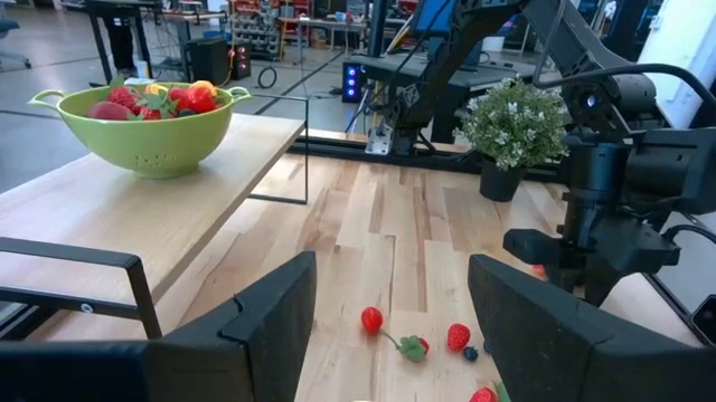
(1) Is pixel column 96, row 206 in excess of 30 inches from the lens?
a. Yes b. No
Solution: b
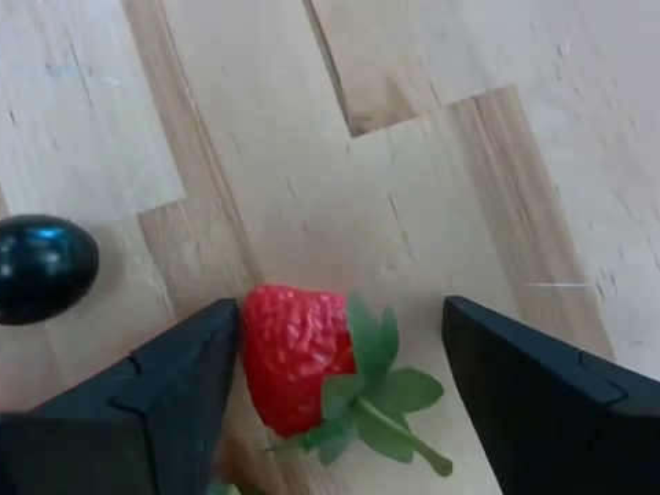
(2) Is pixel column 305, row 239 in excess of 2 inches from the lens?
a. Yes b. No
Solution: a
